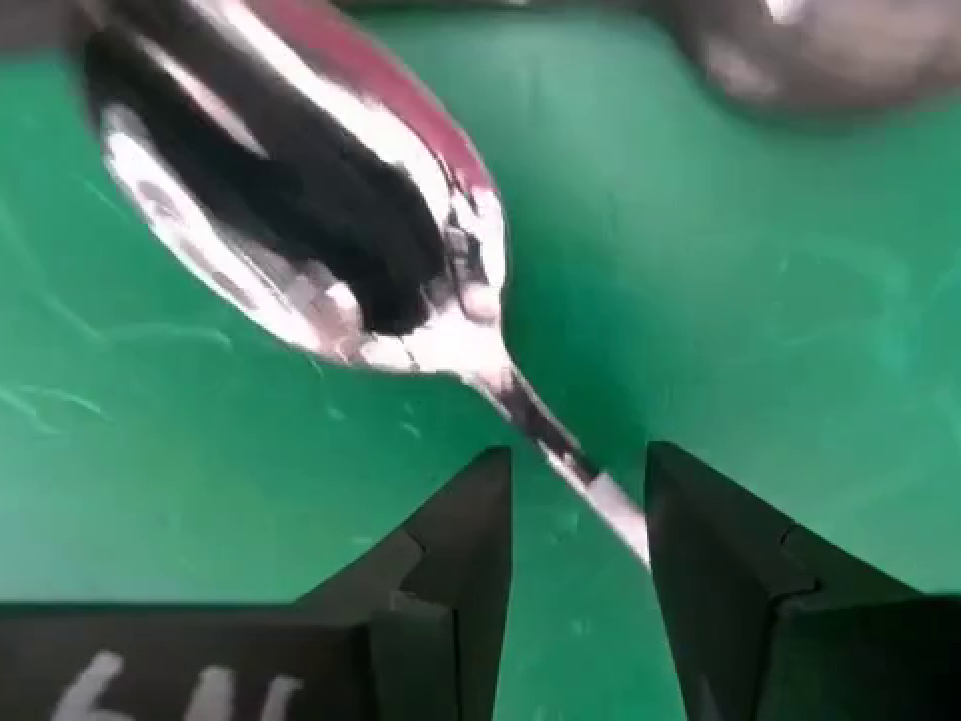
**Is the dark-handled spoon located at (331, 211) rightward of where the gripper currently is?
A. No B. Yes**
A.

